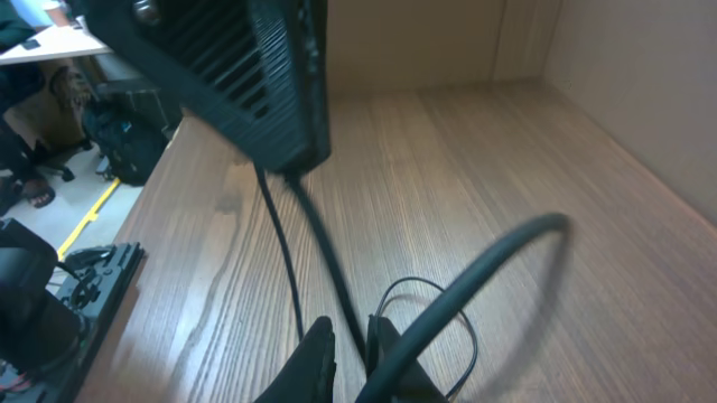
**Question:** Compare the spot at pixel (394, 114) with the spot at pixel (171, 264): which one is closer to the camera?
**Answer:** the spot at pixel (171, 264)

**Question:** what is distance of the spot at pixel (55, 185) to the camera
(in cm) Roughly is fine.
**Answer:** 194 centimetres

**Question:** Work out how far the spot at pixel (304, 270) is from the camera's viewpoint. (in cm) Roughly is fine.
**Answer:** 45 centimetres

**Question:** Give the depth of the spot at pixel (334, 221) relative to the camera. (in cm) Roughly is fine.
**Answer:** 51 centimetres

**Question:** Which one is closer up, the spot at pixel (286, 198) or the spot at pixel (157, 300)?
**Answer:** the spot at pixel (157, 300)

**Question:** Give me the direct distance from the spot at pixel (286, 198) to the spot at pixel (157, 300). (in cm) Roughly is fine.
**Answer:** 22 centimetres

**Question:** how far the spot at pixel (334, 221) from the spot at pixel (171, 264)
(in cm) Roughly is fine.
**Answer:** 22 centimetres

